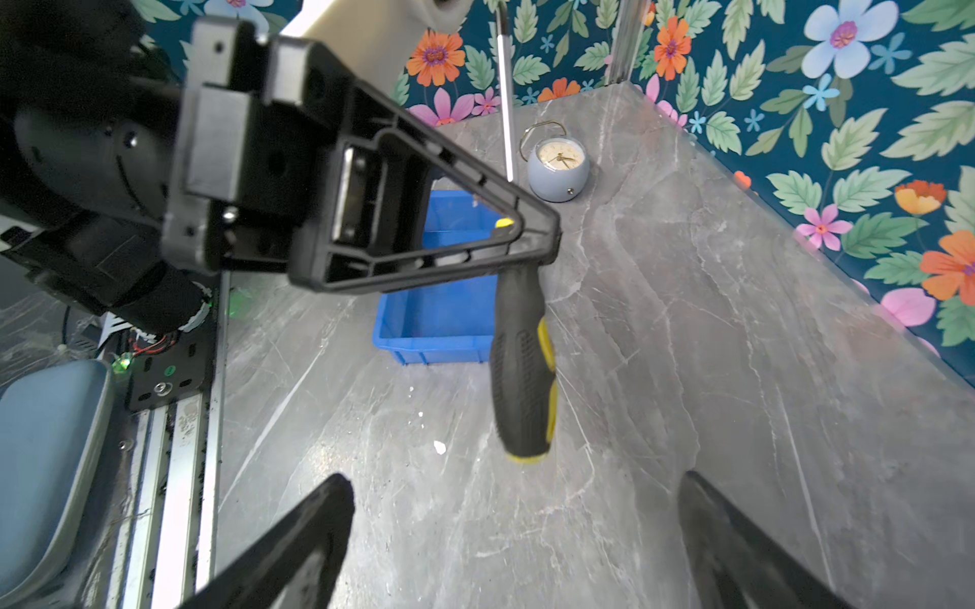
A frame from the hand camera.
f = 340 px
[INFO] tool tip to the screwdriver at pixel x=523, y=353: 37 millimeters
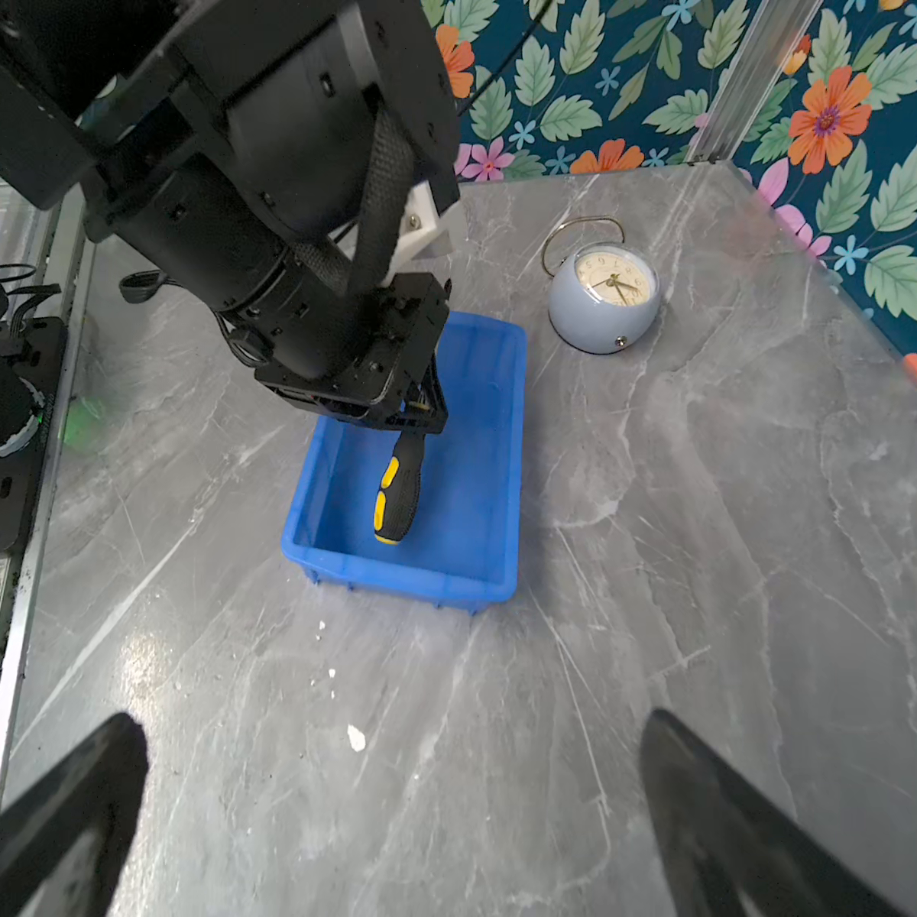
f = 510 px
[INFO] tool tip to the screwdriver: 222 millimeters
